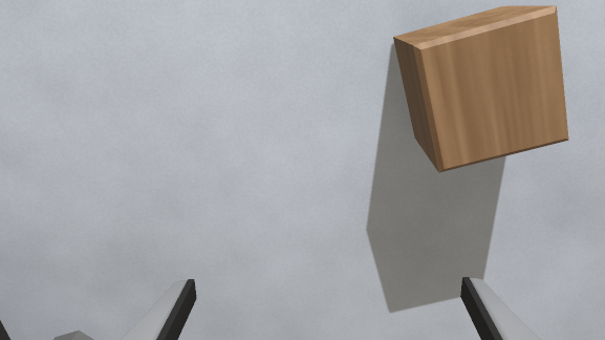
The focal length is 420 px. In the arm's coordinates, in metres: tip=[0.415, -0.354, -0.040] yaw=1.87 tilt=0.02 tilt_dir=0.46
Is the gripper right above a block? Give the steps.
Block: pixel (484, 85)
Going straight down, the gripper lands at: (327, 191)
Offset right in the picture ≈ 0.040 m
Offset up in the picture ≈ 0.045 m
Picture right, in the arm's axes = (cos(yaw), sin(yaw)) = (cos(1.87), sin(1.87)) = (-0.295, 0.956)
Picture up, in the arm's axes = (-sin(yaw), cos(yaw)) = (-0.956, -0.295)
Move = offset right * picture right + offset up * picture up = 0.040 * (-0.295, 0.956) + 0.045 * (-0.956, -0.295) = (-0.055, 0.025) m
New position = tip + move = (0.415, -0.354) + (-0.055, 0.025) = (0.360, -0.329) m
Distance to move = sqrt((-0.055)^2 + 0.025^2) = 0.060 m
Lined up (within 0.02 m)? 0.060 >= 0.02, so no
